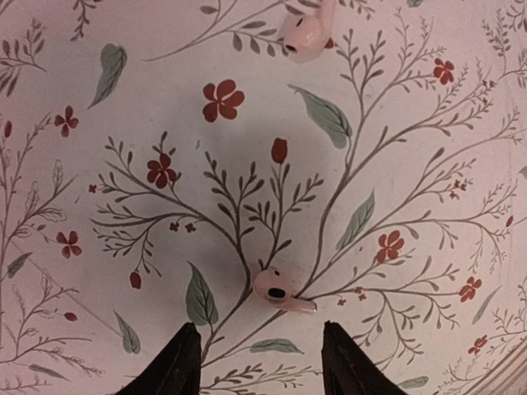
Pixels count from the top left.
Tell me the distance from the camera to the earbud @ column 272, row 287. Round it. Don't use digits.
twelve centimetres

